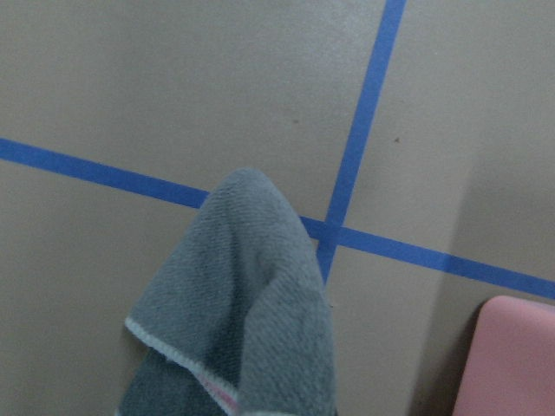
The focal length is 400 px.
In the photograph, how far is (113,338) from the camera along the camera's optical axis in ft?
0.677

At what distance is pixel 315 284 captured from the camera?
0.166 m

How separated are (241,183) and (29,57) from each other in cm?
11.7

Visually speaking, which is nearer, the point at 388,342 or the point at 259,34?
the point at 259,34

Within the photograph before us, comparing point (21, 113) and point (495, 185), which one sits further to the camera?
point (495, 185)

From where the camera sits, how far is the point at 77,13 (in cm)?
19.1

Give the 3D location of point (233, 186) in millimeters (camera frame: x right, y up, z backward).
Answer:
(-22, 10, -197)

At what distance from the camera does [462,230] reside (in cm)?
21.9

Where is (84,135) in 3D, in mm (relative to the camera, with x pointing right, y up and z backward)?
(-95, 35, -196)

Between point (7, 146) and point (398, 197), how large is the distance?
0.197 m

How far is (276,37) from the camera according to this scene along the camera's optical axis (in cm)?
20.1

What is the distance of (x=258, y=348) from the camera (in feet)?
0.492

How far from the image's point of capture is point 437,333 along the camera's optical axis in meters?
0.223

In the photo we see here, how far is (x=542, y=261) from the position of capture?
22.5 centimetres

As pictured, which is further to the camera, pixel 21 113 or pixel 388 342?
pixel 388 342

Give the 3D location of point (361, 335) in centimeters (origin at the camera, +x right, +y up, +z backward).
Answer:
(4.5, -7.0, -21.9)

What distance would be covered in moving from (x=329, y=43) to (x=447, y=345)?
17.5cm

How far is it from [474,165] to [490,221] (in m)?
0.032

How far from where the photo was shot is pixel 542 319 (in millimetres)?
182

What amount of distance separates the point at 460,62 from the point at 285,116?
0.097 m

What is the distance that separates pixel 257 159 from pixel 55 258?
112mm
